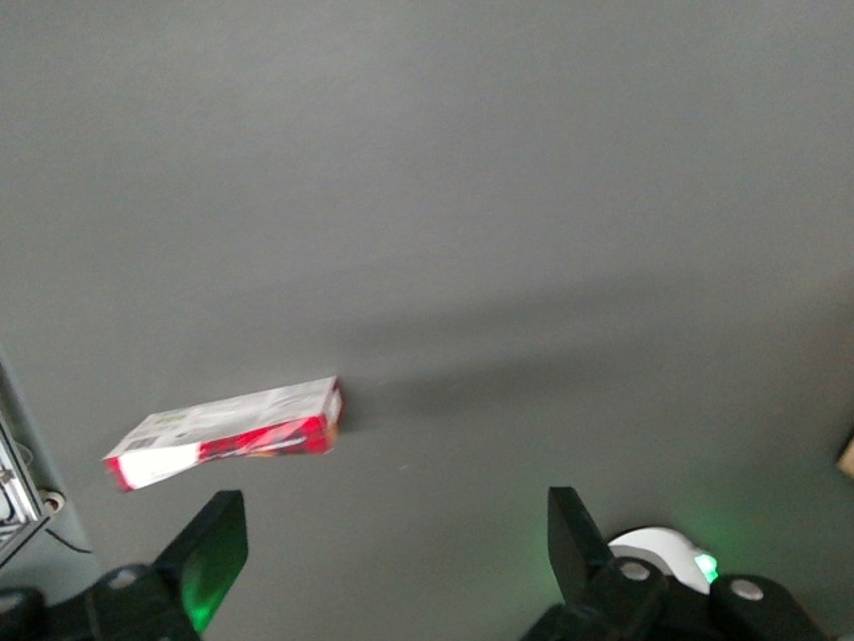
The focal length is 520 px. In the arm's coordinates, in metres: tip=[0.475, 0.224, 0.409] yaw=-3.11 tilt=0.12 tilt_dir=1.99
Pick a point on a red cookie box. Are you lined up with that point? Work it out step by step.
Red cookie box: pixel (228, 434)
Spot straight below the gripper: (399, 273)
Error right in the picture ≈ -0.166 m
Error up in the picture ≈ -0.135 m
Picture right, in the arm's axes = (cos(yaw), sin(yaw)) = (cos(-3.11), sin(-3.11)) = (-1.000, -0.032)
Picture up, in the arm's axes = (-sin(yaw), cos(yaw)) = (0.032, -1.000)
Move = error right × picture right + error up × picture up = -0.166 × (-1.000, -0.032) + (-0.135) × (0.032, -1.000) = (0.162, 0.140) m
New position = tip + move = (0.475, 0.224) + (0.162, 0.140) = (0.637, 0.364) m
Length of the move = √(0.162² + 0.140²) = 0.214 m
Lined up (within 0.02 m)? 0.214 ≥ 0.02, so no
